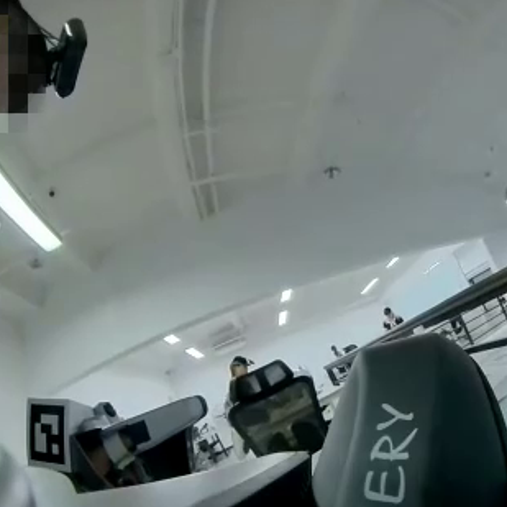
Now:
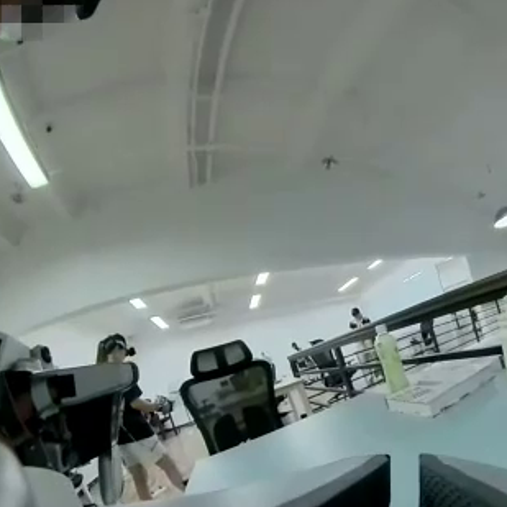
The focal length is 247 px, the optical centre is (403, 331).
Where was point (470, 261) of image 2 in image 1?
[487, 242]
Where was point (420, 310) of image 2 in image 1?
[452, 304]
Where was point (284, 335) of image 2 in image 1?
[320, 345]
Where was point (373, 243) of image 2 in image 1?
[387, 242]
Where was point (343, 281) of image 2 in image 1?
[365, 283]
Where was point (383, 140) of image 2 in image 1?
[379, 138]
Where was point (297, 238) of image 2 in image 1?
[314, 251]
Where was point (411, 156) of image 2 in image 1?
[409, 149]
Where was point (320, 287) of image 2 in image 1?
[344, 293]
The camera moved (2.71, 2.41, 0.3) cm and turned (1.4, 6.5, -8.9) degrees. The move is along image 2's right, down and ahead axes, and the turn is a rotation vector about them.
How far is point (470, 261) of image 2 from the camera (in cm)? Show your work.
Match in image 1: (487, 242)
Lens distortion: too large to triangulate
Depth by eye ≈ 572.7 cm
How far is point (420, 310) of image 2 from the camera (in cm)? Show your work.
Match in image 1: (452, 304)
Lens distortion: small
Without the rotation = (452, 304) rotated by (-1.4, -6.5, 8.9) degrees = (426, 316)
Shift in x = 426 - 420 = 6 px, too small to triangulate
Depth by eye ≈ 98.4 cm
